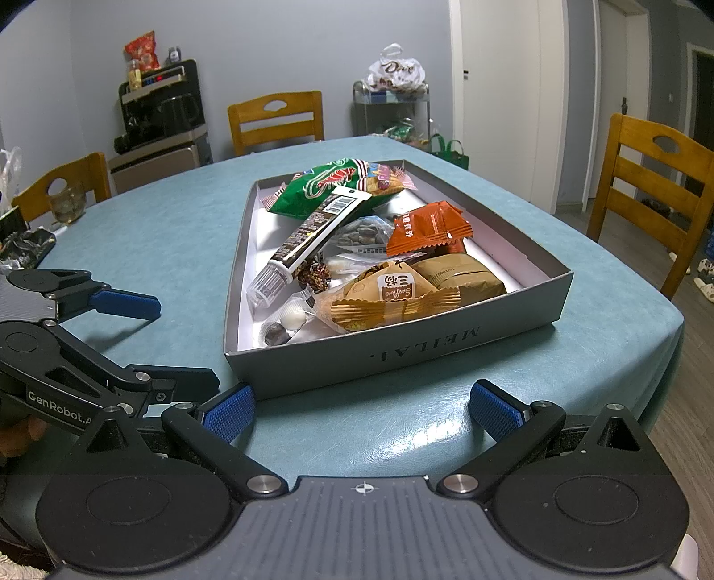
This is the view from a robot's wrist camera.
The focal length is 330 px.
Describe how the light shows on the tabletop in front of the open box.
A bright, glossy reflection shows on the tabletop there.
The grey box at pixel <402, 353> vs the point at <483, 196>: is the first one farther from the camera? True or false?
false
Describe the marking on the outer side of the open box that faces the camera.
It has dark capital lettering that appears upside down.
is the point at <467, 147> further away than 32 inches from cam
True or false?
true
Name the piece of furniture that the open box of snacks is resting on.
a table with a blue-green covering
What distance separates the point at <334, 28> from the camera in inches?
It's 46.6 inches away.
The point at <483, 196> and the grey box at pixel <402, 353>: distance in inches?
Looks like 12.0 inches.
